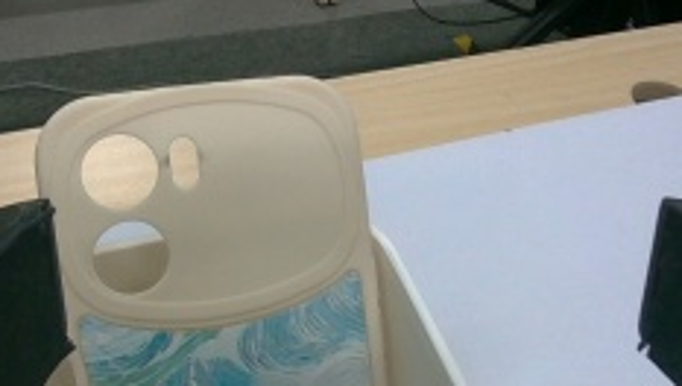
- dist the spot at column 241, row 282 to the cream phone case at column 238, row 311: 0.3 in
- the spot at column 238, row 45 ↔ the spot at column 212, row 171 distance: 58.3 in
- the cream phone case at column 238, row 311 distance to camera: 6.4 in
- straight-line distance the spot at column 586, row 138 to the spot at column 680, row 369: 12.3 in
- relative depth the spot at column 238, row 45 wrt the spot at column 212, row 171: 55.8 in
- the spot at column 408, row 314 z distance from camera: 6.5 in
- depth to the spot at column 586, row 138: 15.1 in
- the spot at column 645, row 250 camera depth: 12.9 in
